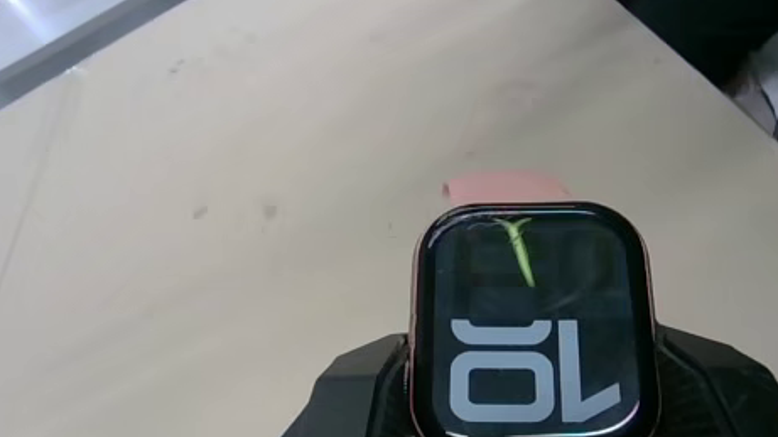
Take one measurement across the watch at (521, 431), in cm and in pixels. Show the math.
True span ≈ 3.0 cm
Edge pixels: (416, 431), (653, 431)
Apparent span = 653 - 416 = 237 px
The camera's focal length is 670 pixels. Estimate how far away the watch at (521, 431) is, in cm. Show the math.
Distance = focal length · true span / apparent span = 670 · 3.0 / 237 = 8.5 cm
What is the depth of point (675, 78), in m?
0.329
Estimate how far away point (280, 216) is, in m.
0.386
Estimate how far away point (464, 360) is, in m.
0.090
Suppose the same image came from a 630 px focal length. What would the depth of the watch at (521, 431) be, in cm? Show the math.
Distance = focal length · true span / apparent span = 630 · 3.0 / 237 = 8.0 cm
